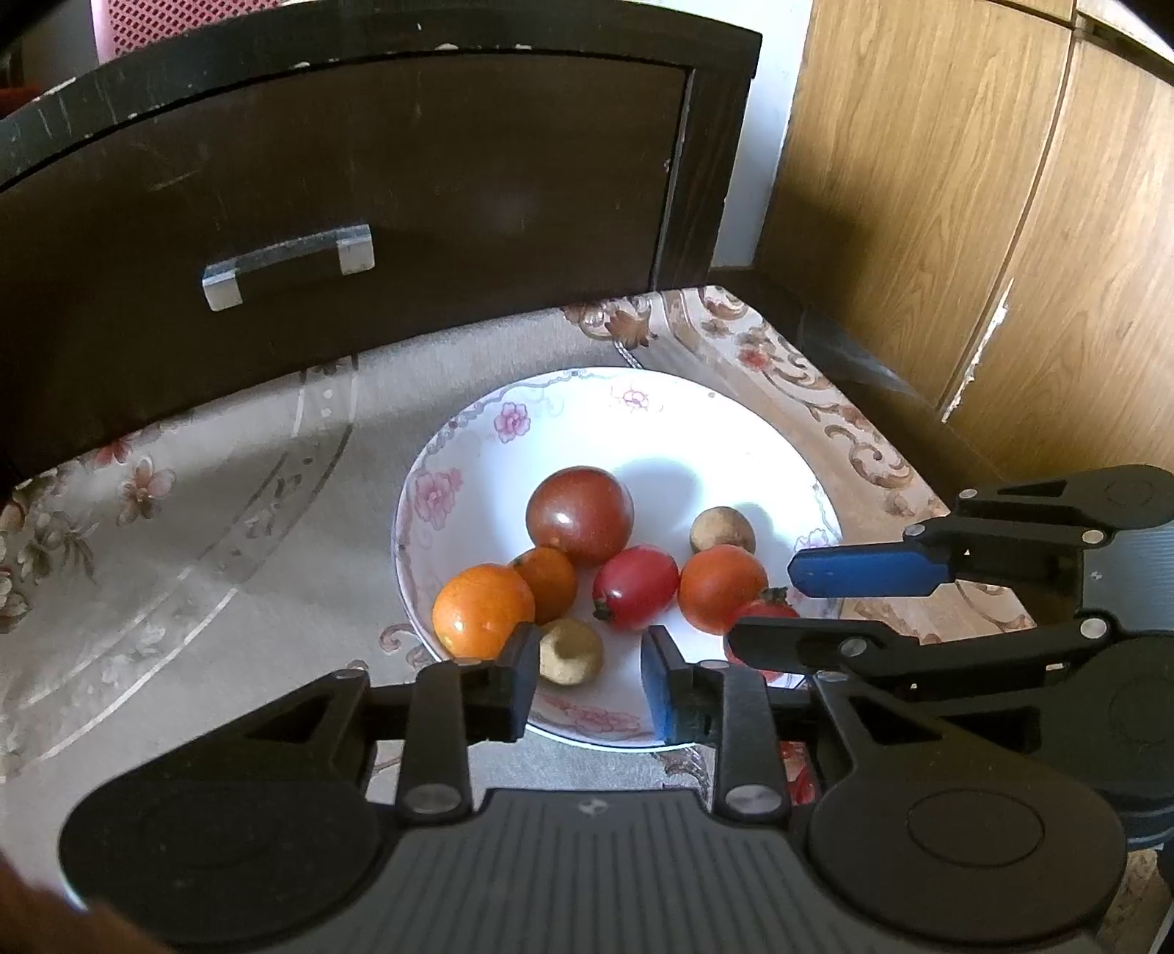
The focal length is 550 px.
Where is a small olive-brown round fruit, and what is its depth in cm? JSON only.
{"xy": [719, 525], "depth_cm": 22.1}
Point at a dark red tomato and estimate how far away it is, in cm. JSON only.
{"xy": [637, 581], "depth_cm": 19.8}
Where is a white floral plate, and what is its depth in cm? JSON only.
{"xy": [687, 448], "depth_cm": 26.6}
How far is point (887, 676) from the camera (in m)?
0.110
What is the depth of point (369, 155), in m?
0.212
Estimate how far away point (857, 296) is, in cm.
70.5
